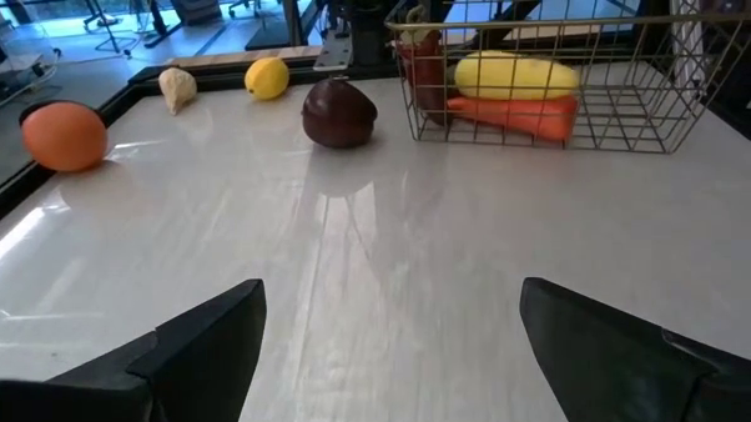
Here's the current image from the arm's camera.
(1) Is the carrot at (542,117) sitting left or right of the fingertips?
[A] left [B] right
Solution: B
(2) Estimate depth: the carrot at (542,117).
[A] 26.4 cm [B] 38.2 cm
Solution: B
